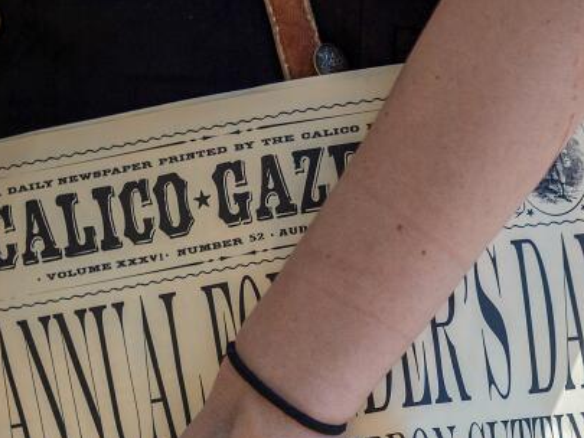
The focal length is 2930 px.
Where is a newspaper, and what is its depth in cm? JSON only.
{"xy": [182, 280], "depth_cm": 114.0}
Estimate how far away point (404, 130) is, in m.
1.080
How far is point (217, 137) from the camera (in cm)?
112.9
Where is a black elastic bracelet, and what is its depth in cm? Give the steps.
Pixel: (280, 399)
Endpoints: (227, 356), (341, 435)
Span in pixels = sqrt((341 - 227)**2 + (435 - 356)**2) = 139 px
Real span ~ 5.2 cm
Distance from the camera = focal length * real span / span in pixels = 2930 * 5.2 / 139 = 109.6 cm
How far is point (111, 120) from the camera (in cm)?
113.9
